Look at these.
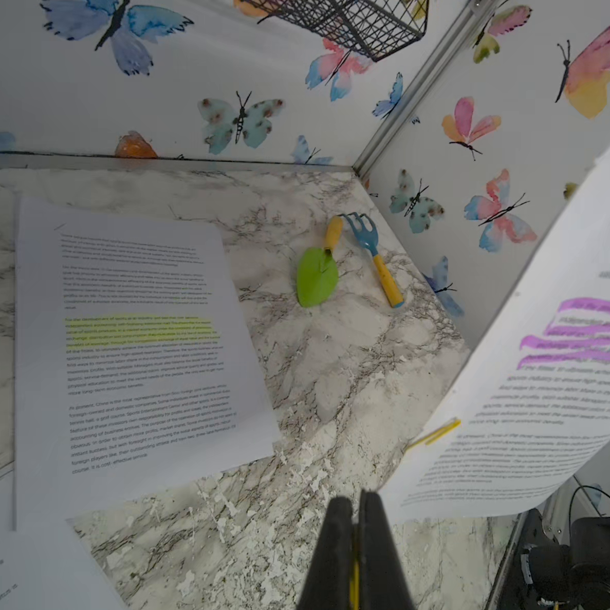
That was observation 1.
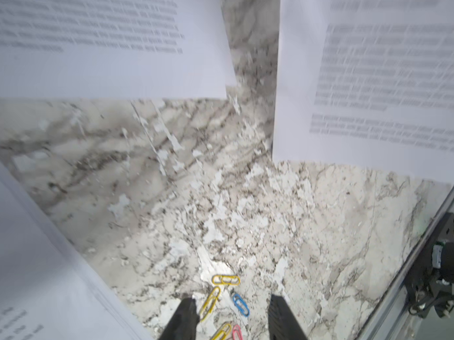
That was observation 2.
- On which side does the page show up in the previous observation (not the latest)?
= left
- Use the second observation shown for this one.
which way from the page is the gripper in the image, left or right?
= left
